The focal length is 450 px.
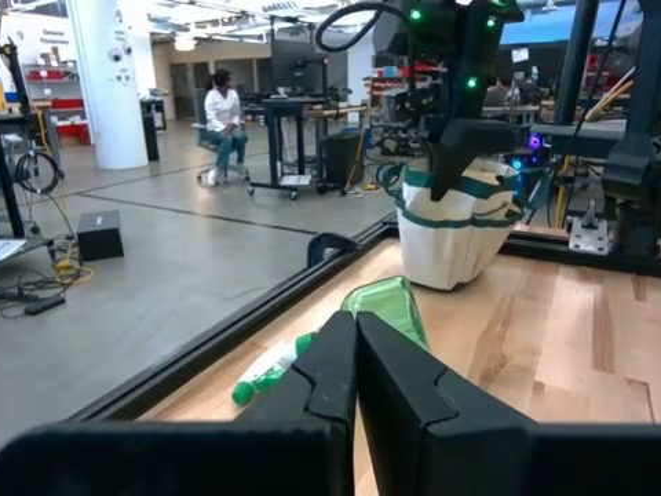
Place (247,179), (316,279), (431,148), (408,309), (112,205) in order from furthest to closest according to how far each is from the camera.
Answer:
1. (247,179)
2. (112,205)
3. (316,279)
4. (431,148)
5. (408,309)

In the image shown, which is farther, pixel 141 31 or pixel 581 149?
pixel 141 31

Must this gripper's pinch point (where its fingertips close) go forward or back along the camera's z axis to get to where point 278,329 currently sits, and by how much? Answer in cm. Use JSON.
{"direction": "forward", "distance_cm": 38.1}

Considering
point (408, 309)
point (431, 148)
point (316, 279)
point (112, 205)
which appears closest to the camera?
point (408, 309)

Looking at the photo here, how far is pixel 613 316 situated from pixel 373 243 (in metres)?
0.341

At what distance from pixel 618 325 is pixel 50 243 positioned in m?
3.559

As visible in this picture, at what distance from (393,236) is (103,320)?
205.2 centimetres

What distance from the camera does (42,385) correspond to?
5.884ft

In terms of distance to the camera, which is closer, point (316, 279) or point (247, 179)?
point (316, 279)

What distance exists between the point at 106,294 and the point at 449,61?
8.570 ft

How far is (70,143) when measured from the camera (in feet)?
22.077

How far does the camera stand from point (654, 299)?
1.797ft

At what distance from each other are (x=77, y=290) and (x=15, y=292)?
0.359 meters

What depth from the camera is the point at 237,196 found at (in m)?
4.658

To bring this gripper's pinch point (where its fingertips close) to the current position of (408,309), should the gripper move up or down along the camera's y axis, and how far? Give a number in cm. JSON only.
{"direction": "down", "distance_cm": 3.1}

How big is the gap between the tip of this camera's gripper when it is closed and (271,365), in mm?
302

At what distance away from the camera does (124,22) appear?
5491 millimetres

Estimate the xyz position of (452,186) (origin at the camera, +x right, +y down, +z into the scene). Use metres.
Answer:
(0.142, -0.071, 0.526)

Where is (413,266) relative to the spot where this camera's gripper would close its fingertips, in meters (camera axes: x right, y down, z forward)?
(0.098, 0.003, 0.455)

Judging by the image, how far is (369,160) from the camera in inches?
220.69

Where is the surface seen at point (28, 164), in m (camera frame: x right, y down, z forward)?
(-2.200, -0.607, 3.147)

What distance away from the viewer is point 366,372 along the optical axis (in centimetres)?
8.8

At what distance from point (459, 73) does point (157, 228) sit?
3615 mm

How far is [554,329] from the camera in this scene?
1.588 ft

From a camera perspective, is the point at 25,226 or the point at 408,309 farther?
the point at 25,226

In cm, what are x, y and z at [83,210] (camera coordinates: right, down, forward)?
(-240.0, -36.8, 422.6)

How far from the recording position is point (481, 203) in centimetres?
52.5
